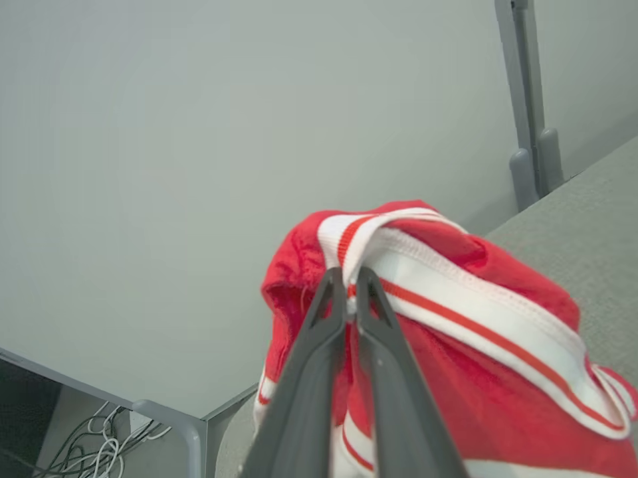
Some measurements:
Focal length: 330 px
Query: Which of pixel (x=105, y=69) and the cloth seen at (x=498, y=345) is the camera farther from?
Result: Pixel (x=105, y=69), I'd say.
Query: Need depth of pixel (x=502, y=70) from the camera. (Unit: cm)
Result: Estimated at 50.6 cm.
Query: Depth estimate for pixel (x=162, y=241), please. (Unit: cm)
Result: It's 53.7 cm away.
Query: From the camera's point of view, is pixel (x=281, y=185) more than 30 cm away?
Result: Yes.
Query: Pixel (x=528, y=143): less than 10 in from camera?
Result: No.
